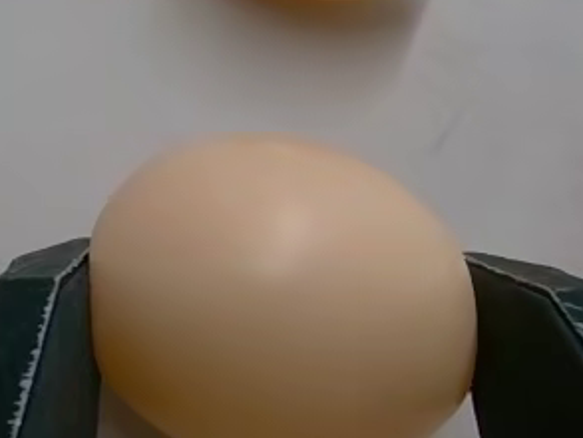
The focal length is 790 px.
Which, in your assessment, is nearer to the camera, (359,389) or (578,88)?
(359,389)

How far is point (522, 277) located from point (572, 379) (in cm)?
1.5

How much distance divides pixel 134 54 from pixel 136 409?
0.206ft

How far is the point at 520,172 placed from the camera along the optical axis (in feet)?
0.464

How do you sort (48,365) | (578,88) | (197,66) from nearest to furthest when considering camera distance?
(48,365) → (197,66) → (578,88)

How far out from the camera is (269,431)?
0.080 m

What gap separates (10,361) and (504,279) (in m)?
0.053

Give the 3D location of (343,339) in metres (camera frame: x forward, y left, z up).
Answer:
(0.080, -0.005, -0.012)

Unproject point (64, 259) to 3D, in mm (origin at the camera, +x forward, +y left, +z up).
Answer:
(87, 25, -5)

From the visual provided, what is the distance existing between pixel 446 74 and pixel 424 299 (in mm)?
73

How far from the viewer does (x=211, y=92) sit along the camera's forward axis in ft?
0.420

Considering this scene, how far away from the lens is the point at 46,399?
0.218ft

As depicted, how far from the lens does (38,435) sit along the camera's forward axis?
63mm

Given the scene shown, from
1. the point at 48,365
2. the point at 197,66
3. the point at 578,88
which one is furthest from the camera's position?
the point at 578,88

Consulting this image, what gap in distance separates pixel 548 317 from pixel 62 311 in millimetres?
48

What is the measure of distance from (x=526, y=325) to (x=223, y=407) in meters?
0.033

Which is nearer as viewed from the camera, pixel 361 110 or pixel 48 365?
pixel 48 365

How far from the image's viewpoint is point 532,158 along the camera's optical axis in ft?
0.472

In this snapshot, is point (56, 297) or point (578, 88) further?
point (578, 88)

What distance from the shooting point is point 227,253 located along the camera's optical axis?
0.265 feet

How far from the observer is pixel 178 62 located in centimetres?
12.9

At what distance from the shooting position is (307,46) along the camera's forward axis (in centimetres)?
14.0

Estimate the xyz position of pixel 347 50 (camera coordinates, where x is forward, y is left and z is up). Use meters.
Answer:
(0.142, -0.010, 0.030)
